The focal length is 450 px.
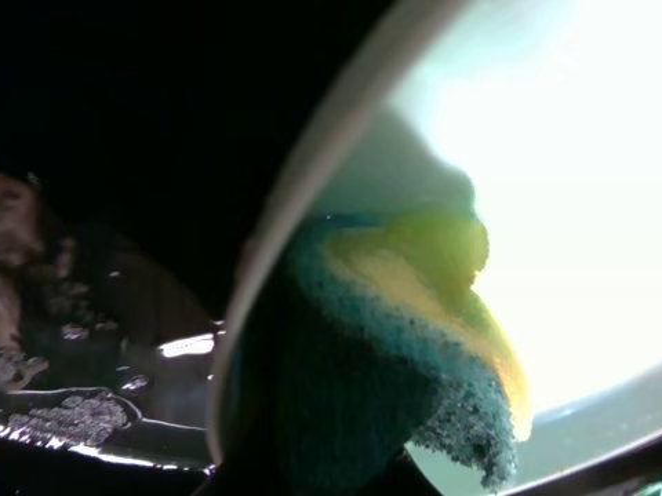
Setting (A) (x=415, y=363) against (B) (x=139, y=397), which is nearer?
(A) (x=415, y=363)

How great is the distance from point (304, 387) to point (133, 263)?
0.035 m

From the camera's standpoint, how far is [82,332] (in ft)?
0.260

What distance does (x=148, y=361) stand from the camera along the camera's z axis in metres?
0.090

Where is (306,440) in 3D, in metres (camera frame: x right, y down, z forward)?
(-0.004, 0.028, 0.066)

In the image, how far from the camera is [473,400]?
70mm

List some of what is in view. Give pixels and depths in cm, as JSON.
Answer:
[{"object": "sponge", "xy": [390, 350], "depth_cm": 6.7}]

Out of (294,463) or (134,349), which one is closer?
(294,463)

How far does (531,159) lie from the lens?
0.089 metres

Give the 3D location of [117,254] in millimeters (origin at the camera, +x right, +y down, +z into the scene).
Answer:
(-35, 1, 71)

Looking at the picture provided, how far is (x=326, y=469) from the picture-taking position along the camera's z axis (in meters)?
0.065

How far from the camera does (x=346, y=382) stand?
67 millimetres

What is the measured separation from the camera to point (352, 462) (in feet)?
0.213

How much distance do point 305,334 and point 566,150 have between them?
63mm

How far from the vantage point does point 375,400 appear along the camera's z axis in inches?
2.61

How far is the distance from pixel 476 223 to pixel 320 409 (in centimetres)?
5.2

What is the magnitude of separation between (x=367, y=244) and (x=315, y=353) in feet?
0.073
